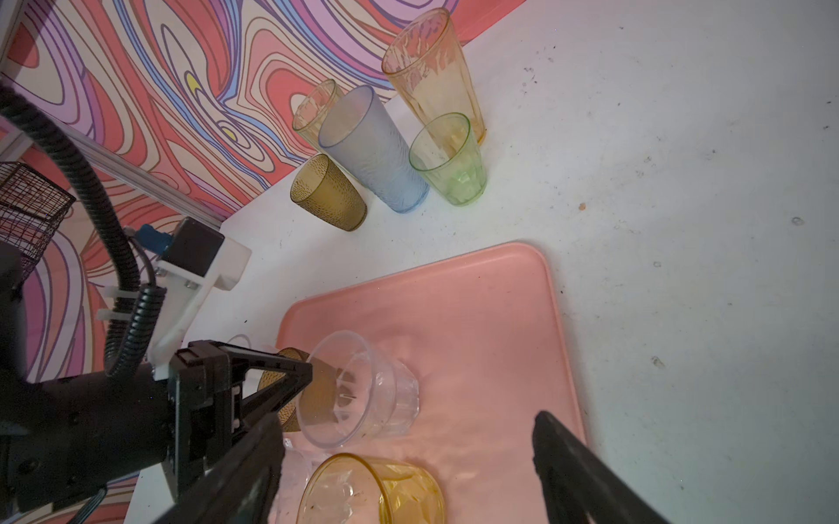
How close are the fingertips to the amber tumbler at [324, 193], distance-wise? 34.2 centimeters
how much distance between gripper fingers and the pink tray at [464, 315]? 21.3 centimeters
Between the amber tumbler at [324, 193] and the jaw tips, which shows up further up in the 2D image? the amber tumbler at [324, 193]
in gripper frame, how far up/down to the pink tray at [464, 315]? down: 9.3 centimeters
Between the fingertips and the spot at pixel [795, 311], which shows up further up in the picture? the spot at pixel [795, 311]
